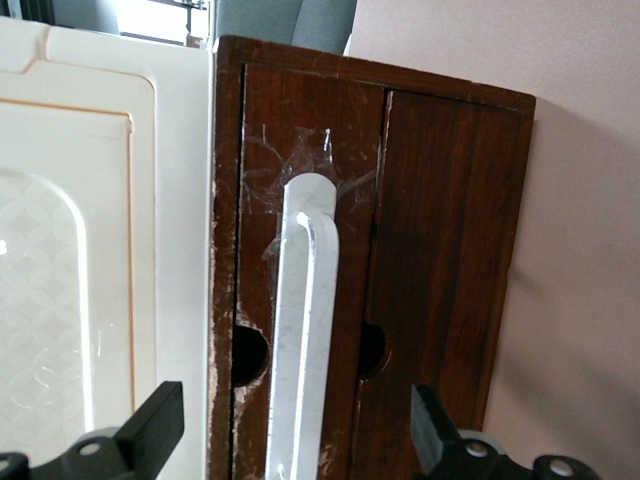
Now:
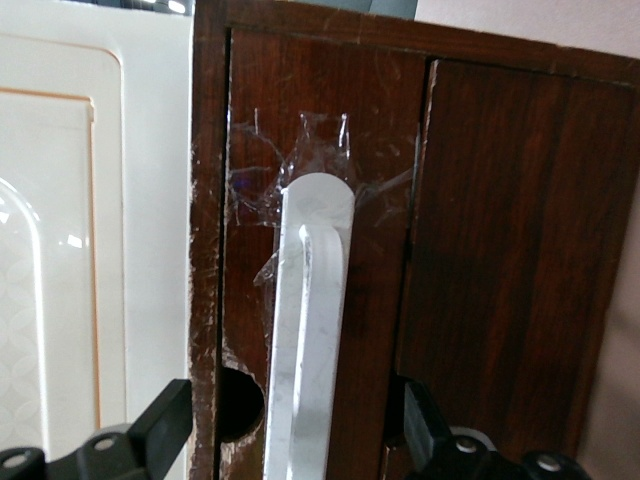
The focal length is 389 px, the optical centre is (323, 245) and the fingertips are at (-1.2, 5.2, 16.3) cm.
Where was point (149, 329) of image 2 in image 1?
[176, 299]
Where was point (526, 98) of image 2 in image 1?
[452, 118]
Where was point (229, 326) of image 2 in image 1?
[243, 292]
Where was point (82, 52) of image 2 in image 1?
[123, 77]
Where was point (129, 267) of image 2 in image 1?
[159, 249]
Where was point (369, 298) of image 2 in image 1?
[346, 266]
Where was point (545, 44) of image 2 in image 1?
[463, 81]
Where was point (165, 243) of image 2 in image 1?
[189, 229]
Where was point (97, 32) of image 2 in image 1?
[135, 62]
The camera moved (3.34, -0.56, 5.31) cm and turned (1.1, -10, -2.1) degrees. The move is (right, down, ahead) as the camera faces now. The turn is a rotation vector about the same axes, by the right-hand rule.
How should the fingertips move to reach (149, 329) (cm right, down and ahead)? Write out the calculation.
Match in image 1: (176, 299)
Lens distortion: small
With the camera's turn undone = (176, 299) rotated by (-1.1, 10, 2.1) degrees = (247, 300)
Parallax in x = 247 - 149 = 98 px
Pixels from centre = 247 - 323 = -76 px
Depth = (focal length × move right - pixels from centre × move ahead) / parallax = (389 × 3.34 - (-76) × 5.31) / 98 = (1299.26 - (-403.56)) / 98 = 1702.82 / 98 = 17.4 cm
Right of the camera = (x - centre x) × depth / focal length = (149 - 323) × 17.4 / 389 = -7.8 cm
Down from the camera = (y - centre y) × depth / focal length = (329 - 245) × 17.4 / 389 = 3.8 cm
Offset = (right, down, depth) - fingertips = (-7.8, 3.8, 17.4) - (-1.2, 5.2, 16.3) = (-6.6, -1.4, 1.1) cm
Between the fingers? no
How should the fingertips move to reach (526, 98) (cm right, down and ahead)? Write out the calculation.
Match in image 1: (452, 118)
Lens distortion: small
With the camera's turn undone = (452, 118) rotated by (-1.1, 10, 2.1) degrees = (537, 123)
Parallax in y = 123 - 98 = 25 px
Pixels from centre = 123 - 245 = -122 px
Depth = (focal length × move down - pixels from centre × move ahead) / parallax = (389 × (-0.56) - (-122) × 5.31) / 25 = (-217.84 - (-647.82)) / 25 = 429.98 / 25 = 17.2 cm
Right of the camera ≈ 9.1 cm
Down from the camera ≈ -6.6 cm
Offset = (right, down, depth) - fingertips = (9.1, -6.6, 17.2) - (-1.2, 5.2, 16.3) = (10.3, -11.8, 0.9) cm
Between the fingers? no
